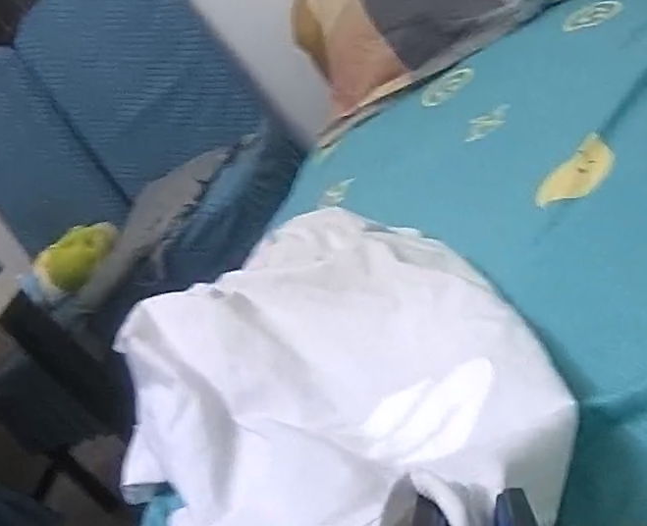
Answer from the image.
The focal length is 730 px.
- What is the distance between the camera and the spot at pixel 91,96? Tell me briefly.
- Approximately 1436 mm.
- Check: the spot at pixel 265,198 nearer than 2000 mm to camera? Answer yes or no.
- yes
- Need the closer of the spot at pixel 559,280 and the spot at pixel 125,394 to the camera. Tell me briefly.
- The spot at pixel 559,280 is closer.
- Can you tell how far the spot at pixel 158,281 is from the camera? Tell me briefly.
- Estimated at 1169 mm.
- Give the depth of the spot at pixel 565,294 relative to the camera. Tell me briefly.
- Depth: 416 mm.
- Compute the depth of the spot at pixel 8,436 in camera coordinates. Tell me briefly.
- It's about 1521 mm away.
- What distance separates the spot at pixel 91,96 from the spot at pixel 125,394? Tell me briefly.
- 701 mm or so.
